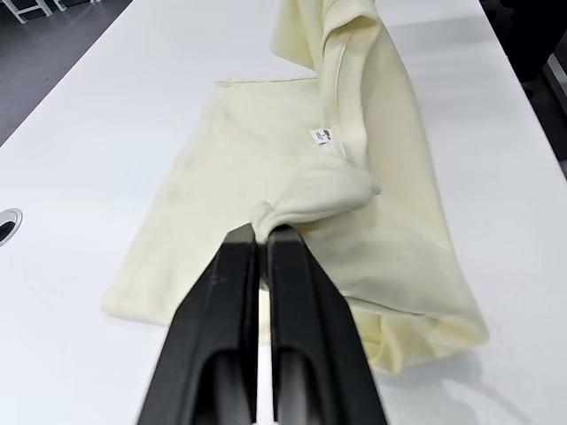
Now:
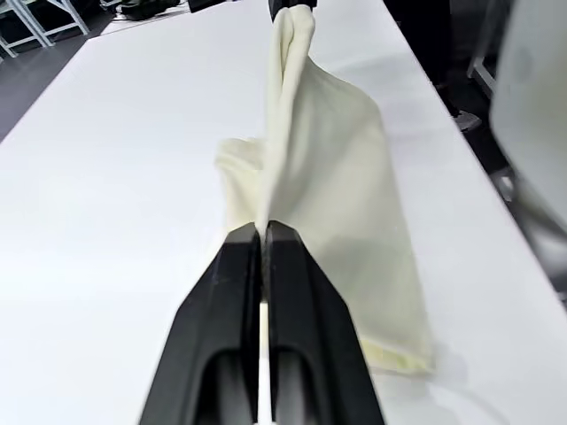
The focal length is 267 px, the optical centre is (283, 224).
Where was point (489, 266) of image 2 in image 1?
[549, 251]
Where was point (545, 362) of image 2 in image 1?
out of view
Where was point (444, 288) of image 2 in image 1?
[496, 268]
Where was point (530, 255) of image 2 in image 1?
out of view
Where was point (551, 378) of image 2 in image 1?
out of view
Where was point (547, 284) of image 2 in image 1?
out of view
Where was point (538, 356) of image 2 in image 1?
out of view
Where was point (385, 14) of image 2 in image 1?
out of view
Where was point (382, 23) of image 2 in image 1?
out of view
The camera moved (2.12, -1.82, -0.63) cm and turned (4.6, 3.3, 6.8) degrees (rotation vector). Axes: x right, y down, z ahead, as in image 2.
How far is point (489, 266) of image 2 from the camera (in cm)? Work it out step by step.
Same point in image 1: (549, 251)
Lens distortion: small
Without the rotation = (549, 251) rotated by (-4.6, -3.3, -6.8) degrees = (524, 241)
Shift in x = 524 - 489 = 35 px
Pixels from centre = 524 - 283 = 241 px
Depth = (focal length · move right - pixels from centre · move ahead) / shift = (267 · 2.12 - 241 · (-0.63)) / 35 = (566.04 - (-151.83)) / 35 = 717.87 / 35 = 20.5 cm
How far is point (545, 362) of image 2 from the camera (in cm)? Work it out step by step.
Same point in image 1: out of view, so can't triangulate
Estimated depth ≈ 15.7 cm
